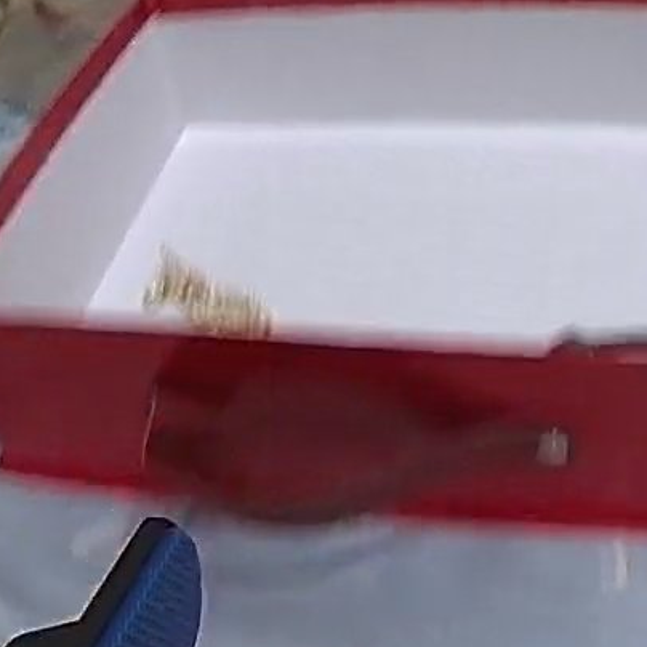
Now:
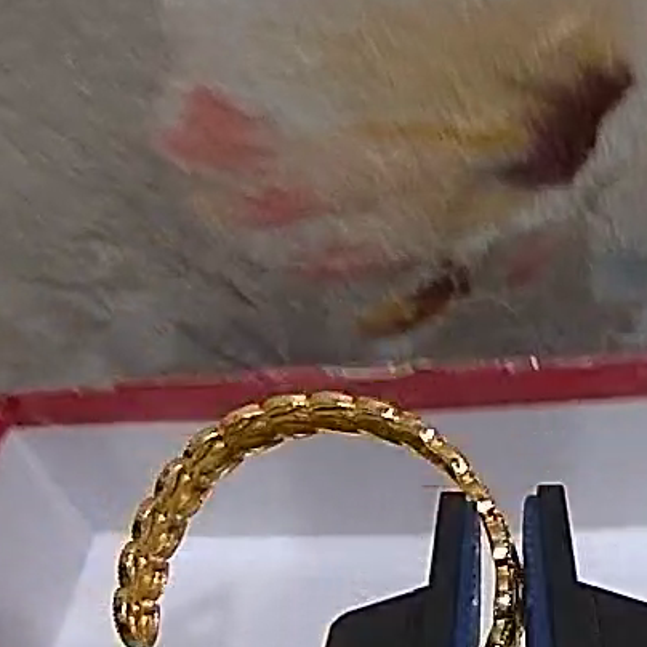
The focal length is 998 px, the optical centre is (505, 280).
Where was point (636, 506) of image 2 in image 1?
[606, 105]
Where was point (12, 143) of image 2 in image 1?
out of view
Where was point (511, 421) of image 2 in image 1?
[534, 19]
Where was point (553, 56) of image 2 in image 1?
out of view
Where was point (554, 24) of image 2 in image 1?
out of view
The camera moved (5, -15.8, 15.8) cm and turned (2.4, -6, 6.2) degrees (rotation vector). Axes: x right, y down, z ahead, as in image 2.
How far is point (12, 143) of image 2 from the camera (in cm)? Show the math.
Match in image 1: out of view, so can't triangulate
Depth by eye ~ 34.4 cm
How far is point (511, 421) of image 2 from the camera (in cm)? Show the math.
Match in image 1: (534, 19)
Lens distortion: too large to triangulate
Depth by eye ~ 32.3 cm
